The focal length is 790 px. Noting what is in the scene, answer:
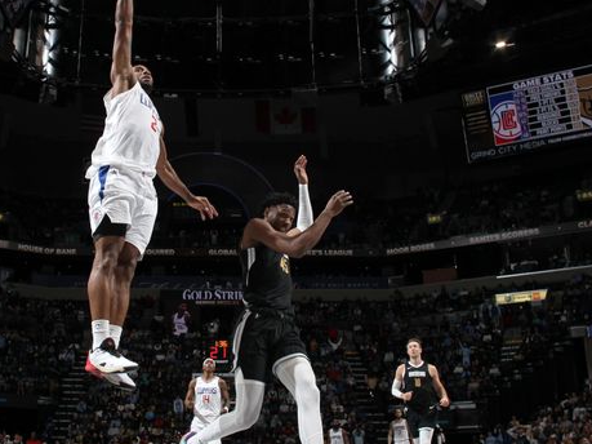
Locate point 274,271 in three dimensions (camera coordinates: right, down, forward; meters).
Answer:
(-0.17, 0.37, 5.91)

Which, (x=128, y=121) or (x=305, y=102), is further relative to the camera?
(x=305, y=102)

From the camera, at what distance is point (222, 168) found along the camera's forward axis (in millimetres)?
36475

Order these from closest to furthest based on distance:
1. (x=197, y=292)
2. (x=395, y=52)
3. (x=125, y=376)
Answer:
(x=125, y=376) → (x=395, y=52) → (x=197, y=292)

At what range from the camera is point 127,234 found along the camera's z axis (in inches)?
217

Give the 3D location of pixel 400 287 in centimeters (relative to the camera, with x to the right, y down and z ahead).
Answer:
(465, 291, 3618)

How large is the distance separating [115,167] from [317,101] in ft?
99.3

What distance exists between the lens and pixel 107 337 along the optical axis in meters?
5.32

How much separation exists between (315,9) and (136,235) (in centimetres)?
2391

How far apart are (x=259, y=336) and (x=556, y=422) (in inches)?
754

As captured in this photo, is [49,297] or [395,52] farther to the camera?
[49,297]

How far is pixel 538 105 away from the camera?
99.1ft

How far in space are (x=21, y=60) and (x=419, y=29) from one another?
12.5 m

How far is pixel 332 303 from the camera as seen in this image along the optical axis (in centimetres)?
3457

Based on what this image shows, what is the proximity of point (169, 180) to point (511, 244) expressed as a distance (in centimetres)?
3132

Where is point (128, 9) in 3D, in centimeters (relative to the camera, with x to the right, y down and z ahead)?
(-121, -153, 552)

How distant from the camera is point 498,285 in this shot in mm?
34517

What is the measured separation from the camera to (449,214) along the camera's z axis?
36.0 metres

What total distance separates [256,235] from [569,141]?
26037mm

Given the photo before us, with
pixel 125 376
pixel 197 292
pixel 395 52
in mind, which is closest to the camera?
pixel 125 376

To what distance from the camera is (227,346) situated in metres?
26.1

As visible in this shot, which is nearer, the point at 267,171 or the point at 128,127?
the point at 128,127

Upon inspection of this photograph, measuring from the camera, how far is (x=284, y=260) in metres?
6.03
